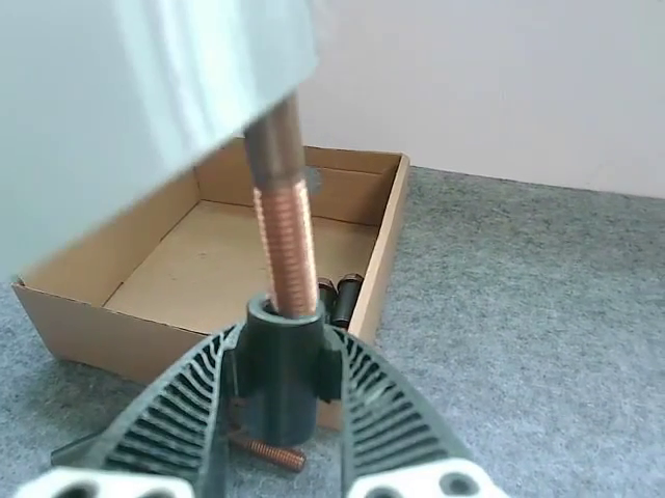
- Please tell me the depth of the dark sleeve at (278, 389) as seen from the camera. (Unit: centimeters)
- about 10.5 centimeters
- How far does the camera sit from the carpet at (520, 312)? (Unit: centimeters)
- about 30.1 centimeters
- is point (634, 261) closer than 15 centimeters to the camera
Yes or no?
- no
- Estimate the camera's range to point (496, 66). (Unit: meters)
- about 0.373 meters
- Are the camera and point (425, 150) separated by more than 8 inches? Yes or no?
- yes
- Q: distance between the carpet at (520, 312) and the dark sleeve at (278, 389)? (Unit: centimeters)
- about 23.8 centimeters
